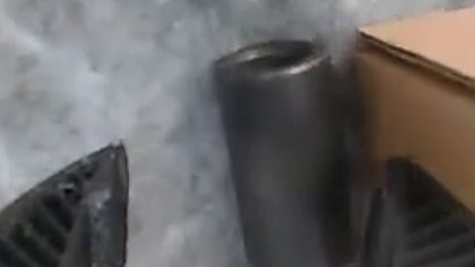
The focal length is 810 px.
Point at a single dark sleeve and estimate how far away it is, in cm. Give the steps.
Pixel: (285, 155)
Edges: (232, 167), (344, 148)
Span in pixels = sqrt((344 - 232)^2 + (167 - 148)^2) = 114 px
Actual span ≈ 1.8 cm
Distance = focal length * actual span / span in pixels = 810 * 1.8 / 114 = 12.8 cm
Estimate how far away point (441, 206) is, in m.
0.117
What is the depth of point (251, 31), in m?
0.135
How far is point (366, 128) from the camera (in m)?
0.144
